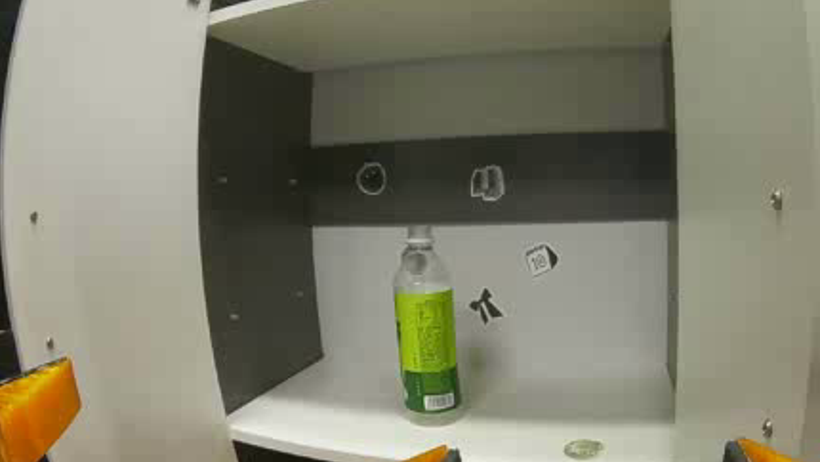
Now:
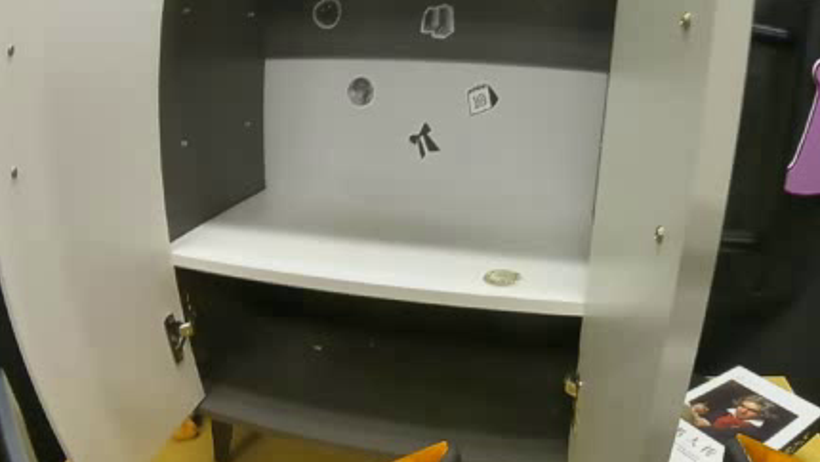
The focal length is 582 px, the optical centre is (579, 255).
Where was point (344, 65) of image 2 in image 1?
[394, 232]
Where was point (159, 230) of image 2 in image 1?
[212, 401]
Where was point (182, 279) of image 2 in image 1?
[241, 454]
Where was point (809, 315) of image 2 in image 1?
out of view
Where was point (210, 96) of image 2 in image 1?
[256, 264]
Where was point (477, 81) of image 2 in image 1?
[535, 241]
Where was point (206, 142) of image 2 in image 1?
[257, 314]
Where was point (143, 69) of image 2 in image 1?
[181, 237]
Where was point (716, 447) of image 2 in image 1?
out of view
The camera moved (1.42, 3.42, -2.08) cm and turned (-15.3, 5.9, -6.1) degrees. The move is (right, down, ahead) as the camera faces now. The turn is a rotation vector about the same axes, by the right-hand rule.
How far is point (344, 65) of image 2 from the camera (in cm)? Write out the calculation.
Match in image 1: (394, 232)
Lens distortion: too large to triangulate
Depth ≈ 68.6 cm
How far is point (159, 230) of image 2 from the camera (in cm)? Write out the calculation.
Match in image 1: (212, 401)
Lens distortion: too large to triangulate
Depth ≈ 50.0 cm
